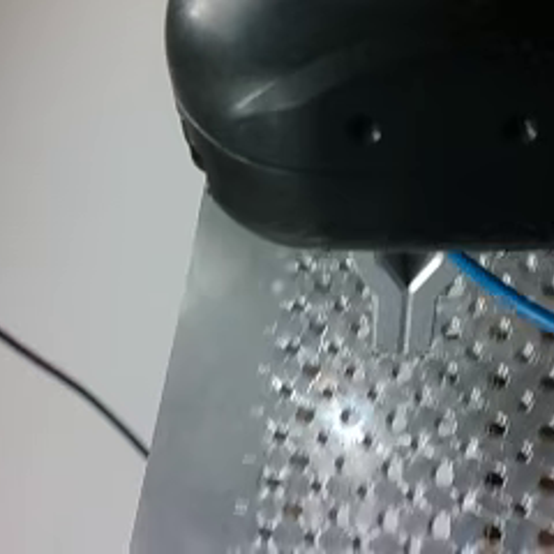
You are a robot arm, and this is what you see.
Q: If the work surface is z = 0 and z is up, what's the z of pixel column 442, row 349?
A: 0.0 inches
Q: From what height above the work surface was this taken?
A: 11.2 inches
